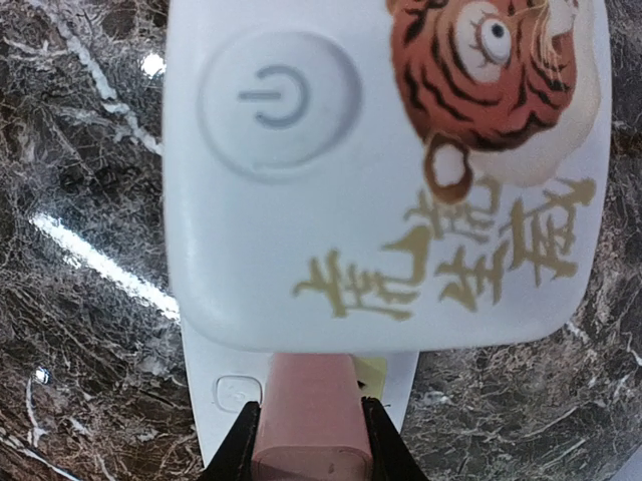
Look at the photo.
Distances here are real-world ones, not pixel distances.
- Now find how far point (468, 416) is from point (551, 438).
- Best guess: 0.087 meters.
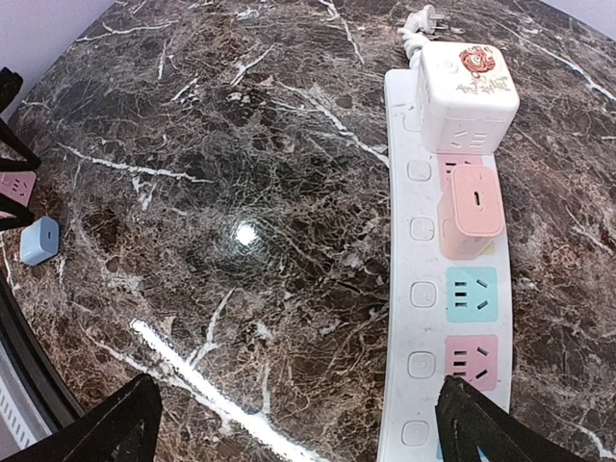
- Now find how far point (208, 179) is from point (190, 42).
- Best guess: 0.226 meters.
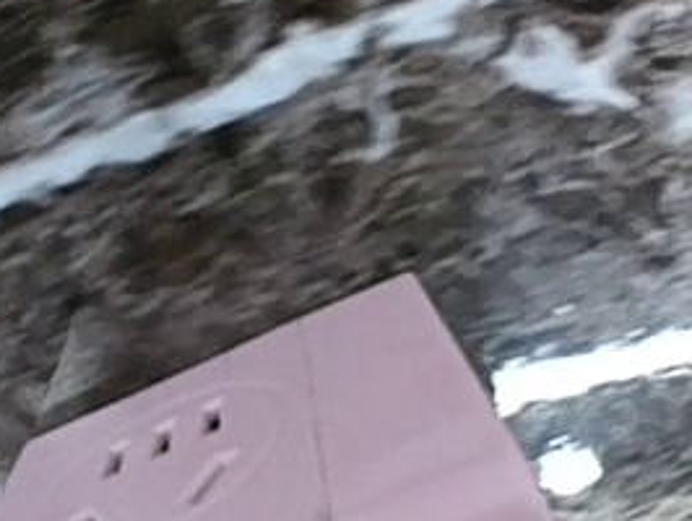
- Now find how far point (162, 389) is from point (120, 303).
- Best guess: 0.013 meters.
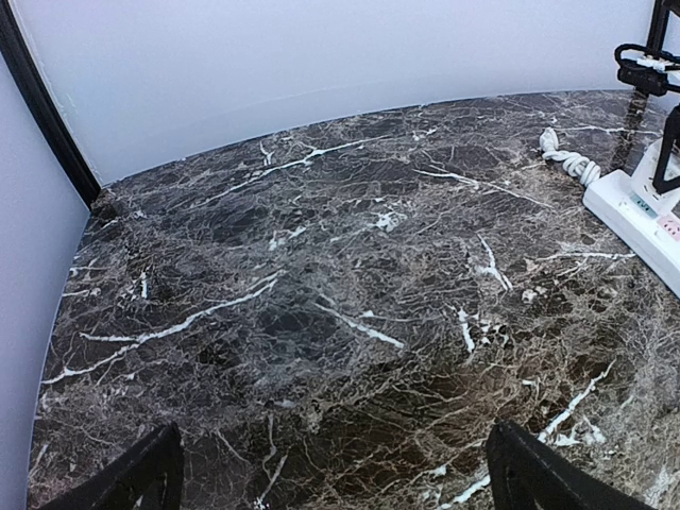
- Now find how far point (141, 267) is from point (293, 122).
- Best guess: 0.324 meters.
